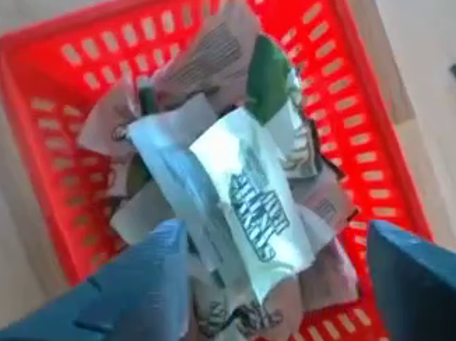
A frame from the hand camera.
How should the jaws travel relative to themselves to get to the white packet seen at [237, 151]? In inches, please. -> 0.4 to the left, 0.2 up, 1.8 forward
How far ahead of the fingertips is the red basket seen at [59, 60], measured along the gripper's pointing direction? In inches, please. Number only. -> 2.4
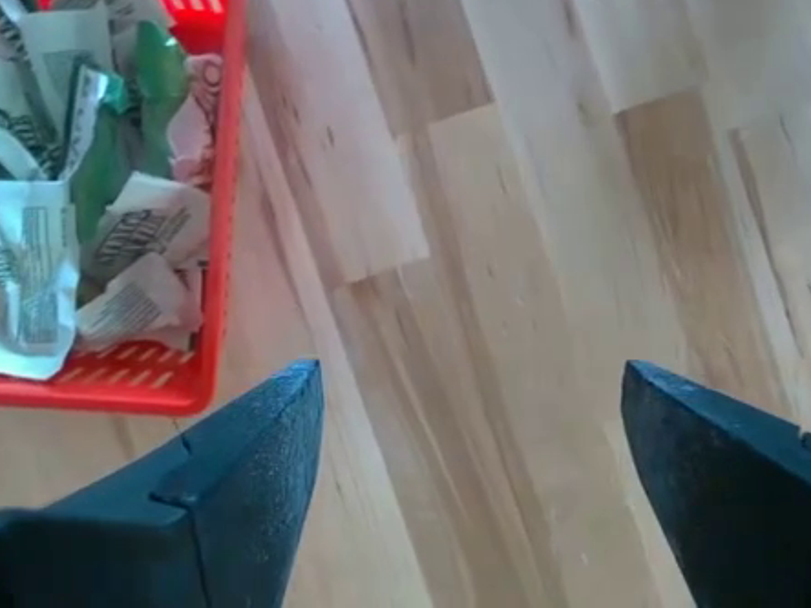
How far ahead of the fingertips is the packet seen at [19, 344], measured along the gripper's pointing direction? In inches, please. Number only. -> 2.7
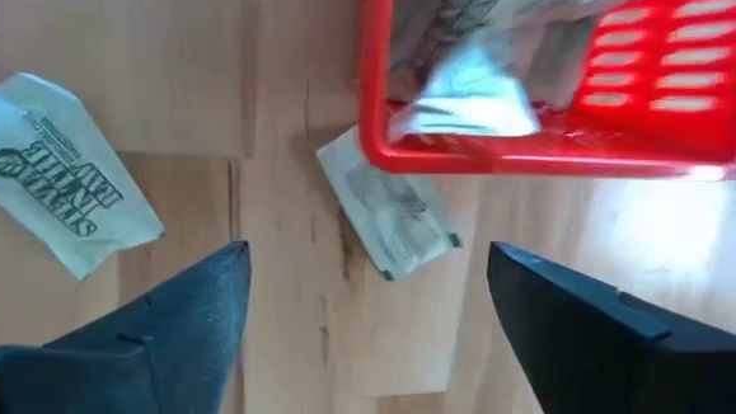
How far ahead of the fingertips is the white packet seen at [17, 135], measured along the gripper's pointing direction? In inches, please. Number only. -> 0.6
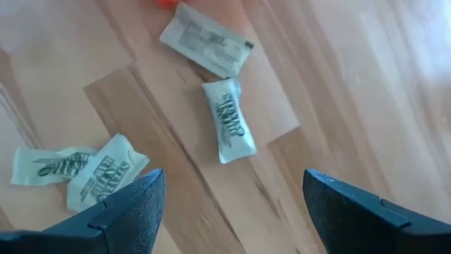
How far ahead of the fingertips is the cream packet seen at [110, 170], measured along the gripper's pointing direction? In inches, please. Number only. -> 2.2
